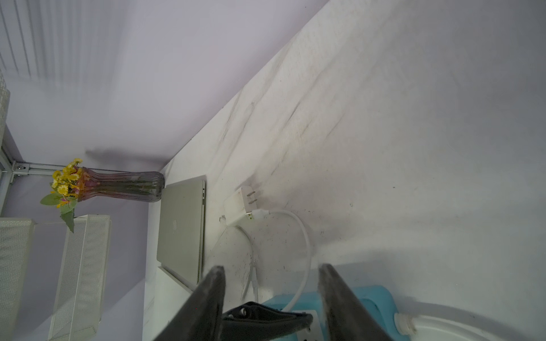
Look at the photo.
(1) Along the approach vector, what's the offset from the TCP to the laptop charger seen at (238, 207)?
Solution: 18.9cm
(2) In which lateral direction, left or right, does the laptop charger seen at (238, 207) sit relative to the gripper?
Solution: Left
